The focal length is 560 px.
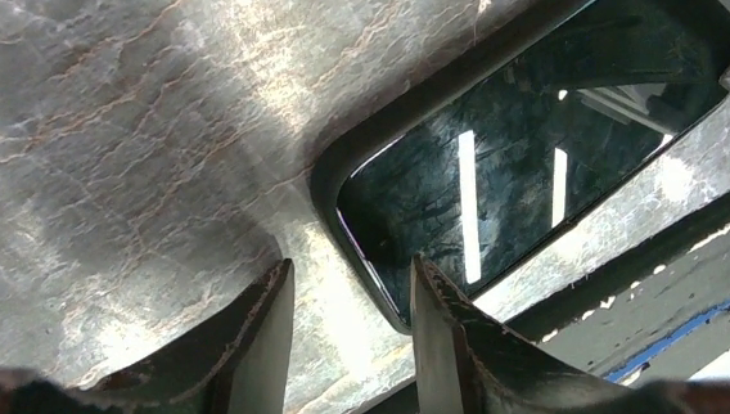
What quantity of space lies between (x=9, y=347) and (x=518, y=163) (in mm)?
137

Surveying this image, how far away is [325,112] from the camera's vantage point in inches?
5.29

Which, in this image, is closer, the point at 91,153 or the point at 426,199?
the point at 91,153

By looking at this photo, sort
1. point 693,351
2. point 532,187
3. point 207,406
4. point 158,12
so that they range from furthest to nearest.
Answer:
point 693,351 > point 532,187 > point 158,12 > point 207,406

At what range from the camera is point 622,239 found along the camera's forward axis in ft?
0.75

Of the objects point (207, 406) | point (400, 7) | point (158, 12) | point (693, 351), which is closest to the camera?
point (207, 406)

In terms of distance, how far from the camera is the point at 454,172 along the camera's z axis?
14.9 cm

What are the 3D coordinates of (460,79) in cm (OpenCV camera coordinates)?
(2.4, -3.2, 13.9)

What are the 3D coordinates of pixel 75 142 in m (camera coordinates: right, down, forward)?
(-0.058, -0.013, 0.110)

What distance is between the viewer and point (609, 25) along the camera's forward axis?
0.499ft

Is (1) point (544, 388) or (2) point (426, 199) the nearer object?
(1) point (544, 388)

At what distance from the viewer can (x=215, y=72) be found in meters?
0.12

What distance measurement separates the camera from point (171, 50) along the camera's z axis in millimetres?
111

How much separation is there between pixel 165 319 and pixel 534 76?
11.5 cm

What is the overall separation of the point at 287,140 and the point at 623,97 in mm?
106

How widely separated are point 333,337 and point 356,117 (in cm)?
7.2

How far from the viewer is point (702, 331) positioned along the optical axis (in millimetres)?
306

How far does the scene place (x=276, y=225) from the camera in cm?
14.3

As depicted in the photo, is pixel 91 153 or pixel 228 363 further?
pixel 91 153

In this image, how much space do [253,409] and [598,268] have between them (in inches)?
7.42

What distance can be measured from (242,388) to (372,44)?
0.09 metres

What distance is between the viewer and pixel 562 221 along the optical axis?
0.18 meters

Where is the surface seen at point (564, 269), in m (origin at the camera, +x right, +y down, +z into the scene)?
(0.078, 0.024, 0.219)
